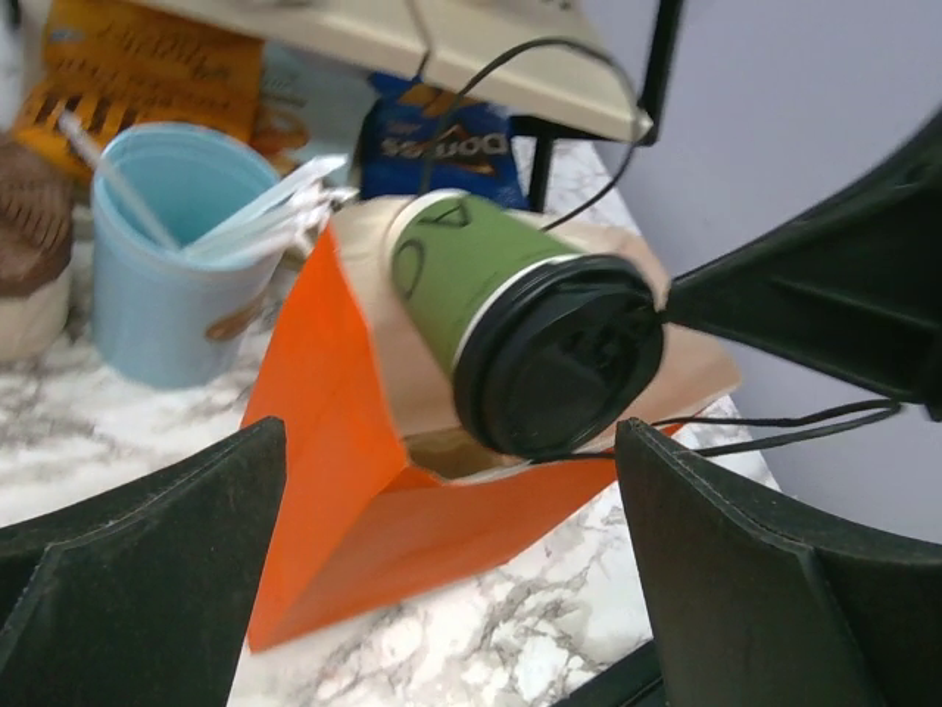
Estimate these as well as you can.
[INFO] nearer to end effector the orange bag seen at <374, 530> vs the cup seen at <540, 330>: the cup
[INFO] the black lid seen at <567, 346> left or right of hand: right
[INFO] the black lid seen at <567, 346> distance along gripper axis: 5 cm
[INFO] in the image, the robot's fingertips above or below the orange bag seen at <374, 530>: above
